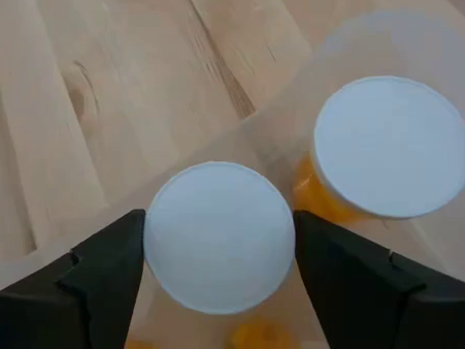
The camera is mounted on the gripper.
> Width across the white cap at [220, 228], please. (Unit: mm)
43 millimeters
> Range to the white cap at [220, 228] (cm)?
9.6 centimeters
